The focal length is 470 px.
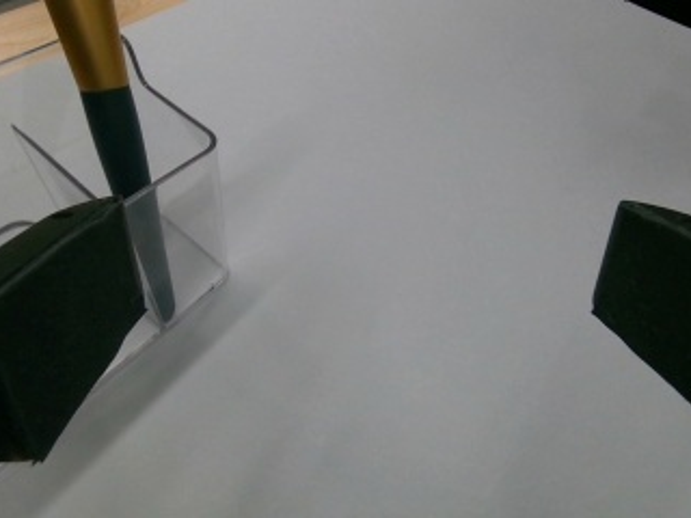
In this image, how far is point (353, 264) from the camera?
24.3 cm

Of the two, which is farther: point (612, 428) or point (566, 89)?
point (566, 89)

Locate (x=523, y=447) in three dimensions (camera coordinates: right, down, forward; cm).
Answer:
(7.7, 8.1, 20.1)

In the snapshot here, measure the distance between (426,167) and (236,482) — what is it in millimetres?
204

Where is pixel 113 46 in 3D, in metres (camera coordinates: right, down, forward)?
(-0.076, -0.070, 0.152)

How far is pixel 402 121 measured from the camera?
0.312 metres

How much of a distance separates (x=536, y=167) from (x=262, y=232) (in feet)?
0.599

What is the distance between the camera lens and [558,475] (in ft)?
0.646

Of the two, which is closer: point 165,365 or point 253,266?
point 165,365

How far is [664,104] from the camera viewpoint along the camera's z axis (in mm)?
368

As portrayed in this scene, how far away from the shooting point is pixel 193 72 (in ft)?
1.032

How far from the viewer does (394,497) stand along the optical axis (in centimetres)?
18.4

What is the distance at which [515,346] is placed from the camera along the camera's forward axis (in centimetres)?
22.8

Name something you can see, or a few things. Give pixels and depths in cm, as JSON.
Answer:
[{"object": "organiser", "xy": [191, 184], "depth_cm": 15.9}]

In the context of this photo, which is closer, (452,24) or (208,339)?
(208,339)

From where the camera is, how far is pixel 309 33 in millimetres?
359

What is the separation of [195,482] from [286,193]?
0.152m

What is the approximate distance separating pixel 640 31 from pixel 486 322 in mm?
371
